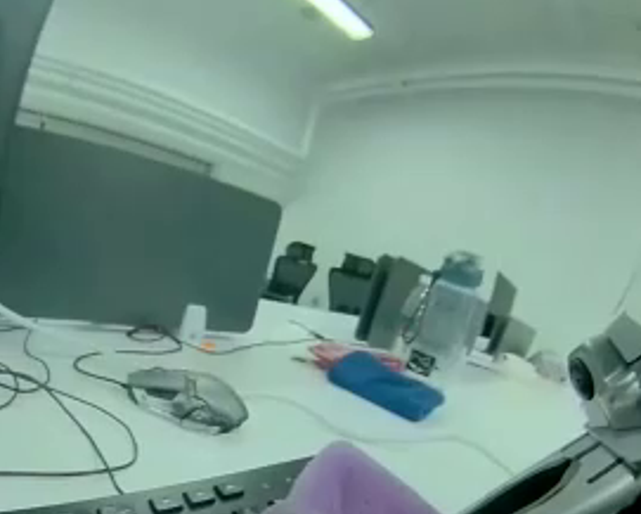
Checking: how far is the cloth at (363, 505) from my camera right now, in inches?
4.4 in
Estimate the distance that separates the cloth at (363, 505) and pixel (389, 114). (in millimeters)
3854 mm
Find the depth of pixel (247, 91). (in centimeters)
356.9 cm
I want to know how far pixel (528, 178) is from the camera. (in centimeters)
276.3 cm
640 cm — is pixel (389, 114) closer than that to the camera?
yep
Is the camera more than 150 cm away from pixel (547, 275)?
yep
